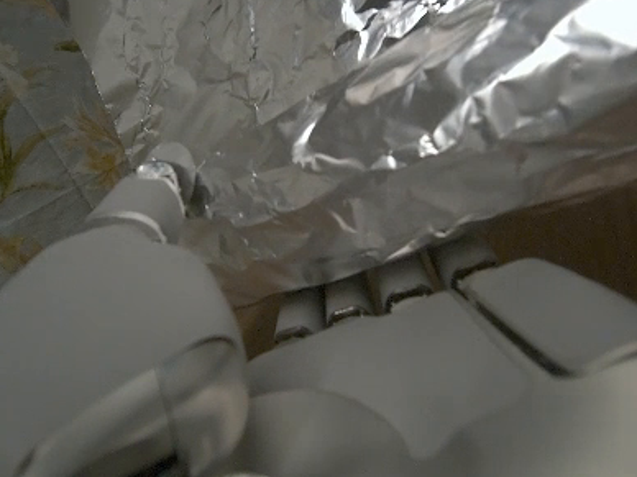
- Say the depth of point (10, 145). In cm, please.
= 34
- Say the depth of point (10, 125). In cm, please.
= 34
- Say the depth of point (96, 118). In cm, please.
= 42
